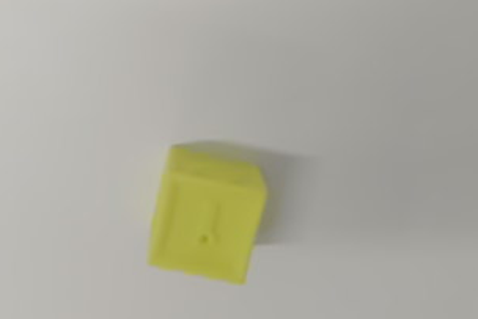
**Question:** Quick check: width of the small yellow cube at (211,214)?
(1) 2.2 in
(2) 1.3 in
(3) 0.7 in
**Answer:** 1

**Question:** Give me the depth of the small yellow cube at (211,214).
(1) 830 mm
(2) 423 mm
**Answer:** 2

